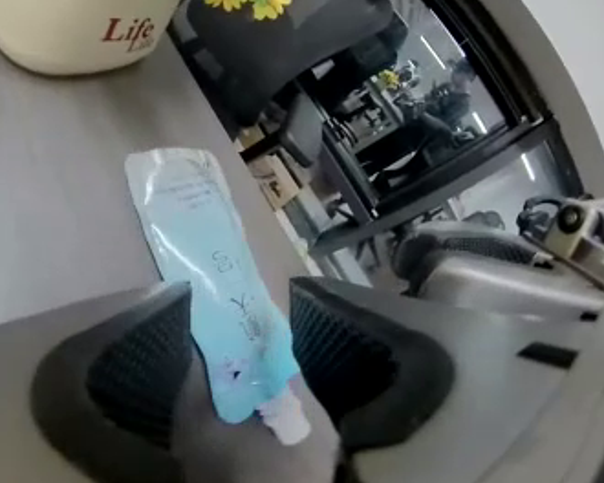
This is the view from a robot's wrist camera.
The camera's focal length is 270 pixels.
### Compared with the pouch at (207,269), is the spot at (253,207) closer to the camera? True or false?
false

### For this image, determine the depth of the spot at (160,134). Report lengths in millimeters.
138 mm

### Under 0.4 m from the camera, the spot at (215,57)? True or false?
false

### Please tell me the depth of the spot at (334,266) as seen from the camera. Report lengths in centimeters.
154.8 cm

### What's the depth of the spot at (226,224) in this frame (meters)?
0.149 m

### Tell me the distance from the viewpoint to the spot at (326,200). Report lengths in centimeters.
151.2 cm

